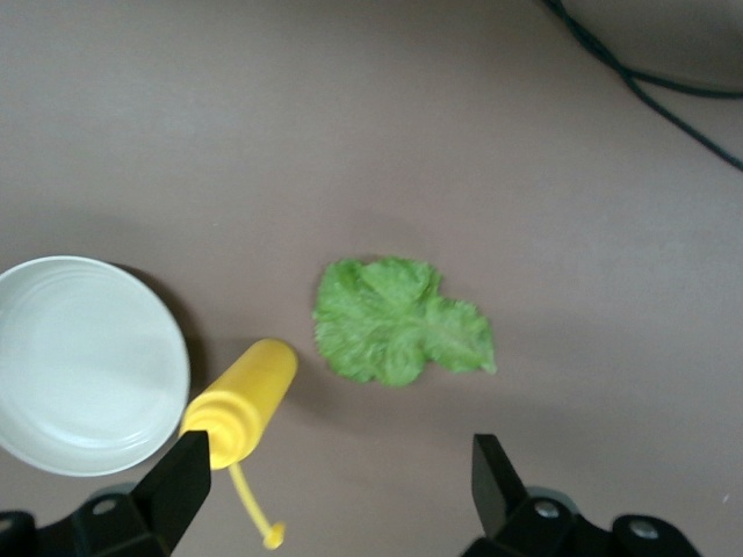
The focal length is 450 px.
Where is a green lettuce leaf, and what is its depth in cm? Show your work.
Position in the image: (386, 322)
Endpoints: (316, 324), (487, 319)
Span in the image = √((487 - 316)² + (324 - 319)²) = 171 px
True span ≈ 15.0 cm
Depth = focal length × true span / span in the image = 450 × 15.0 / 171 = 39.5 cm
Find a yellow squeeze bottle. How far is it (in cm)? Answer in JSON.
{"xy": [236, 406], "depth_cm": 27.2}
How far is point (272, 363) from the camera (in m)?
0.35
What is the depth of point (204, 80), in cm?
37.6
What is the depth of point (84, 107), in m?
0.38
